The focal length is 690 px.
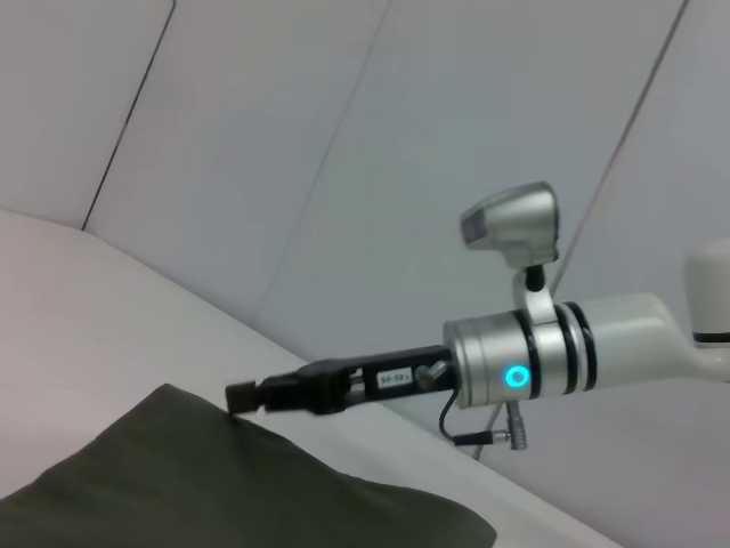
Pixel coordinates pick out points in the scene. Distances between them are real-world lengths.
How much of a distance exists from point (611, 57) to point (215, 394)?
615 mm

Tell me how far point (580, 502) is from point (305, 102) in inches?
26.36

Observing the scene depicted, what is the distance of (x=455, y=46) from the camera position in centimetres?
95.1

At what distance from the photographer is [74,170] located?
115.3 centimetres

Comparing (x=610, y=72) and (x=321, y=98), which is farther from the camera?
(x=321, y=98)

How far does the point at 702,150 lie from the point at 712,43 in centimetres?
12.5

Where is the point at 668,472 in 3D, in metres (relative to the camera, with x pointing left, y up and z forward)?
(-0.341, -0.212, 0.770)

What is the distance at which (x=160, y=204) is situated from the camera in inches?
45.48

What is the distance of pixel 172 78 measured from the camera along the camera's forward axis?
1166 millimetres

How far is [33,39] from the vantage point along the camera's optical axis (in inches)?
39.69

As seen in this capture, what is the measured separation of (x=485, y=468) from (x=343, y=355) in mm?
251

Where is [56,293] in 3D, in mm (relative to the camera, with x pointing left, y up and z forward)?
(325, -16, 756)

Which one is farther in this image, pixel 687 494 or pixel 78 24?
pixel 78 24

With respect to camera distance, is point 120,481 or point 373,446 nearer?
point 120,481

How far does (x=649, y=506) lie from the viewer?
0.77 metres

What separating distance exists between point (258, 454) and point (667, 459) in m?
0.49

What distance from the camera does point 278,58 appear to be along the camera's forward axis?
1.08m

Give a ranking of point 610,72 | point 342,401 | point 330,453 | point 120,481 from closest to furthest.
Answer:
point 120,481 → point 342,401 → point 330,453 → point 610,72

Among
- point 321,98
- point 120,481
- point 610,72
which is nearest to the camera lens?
point 120,481

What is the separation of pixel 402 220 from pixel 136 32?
0.56 m

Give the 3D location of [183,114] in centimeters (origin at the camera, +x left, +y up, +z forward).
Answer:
(28.8, 27.1, 115.2)

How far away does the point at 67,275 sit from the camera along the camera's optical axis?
859 millimetres

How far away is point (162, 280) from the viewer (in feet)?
3.59
